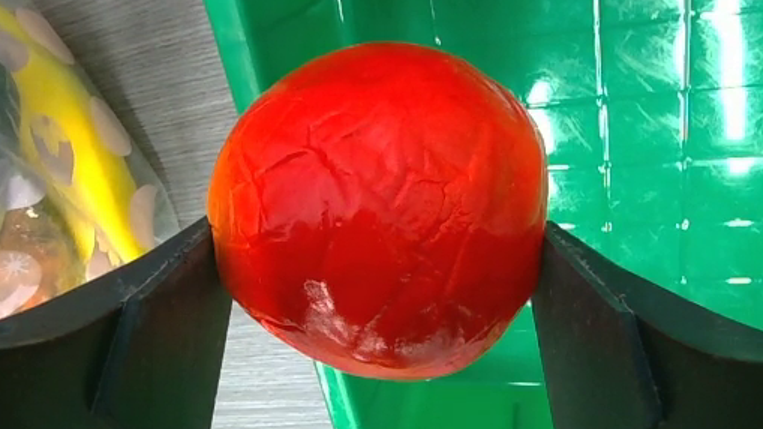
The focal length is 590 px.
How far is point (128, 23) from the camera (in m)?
0.234
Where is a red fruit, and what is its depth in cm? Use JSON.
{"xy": [380, 192], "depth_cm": 11.0}
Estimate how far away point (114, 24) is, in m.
0.235
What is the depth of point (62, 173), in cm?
20.6
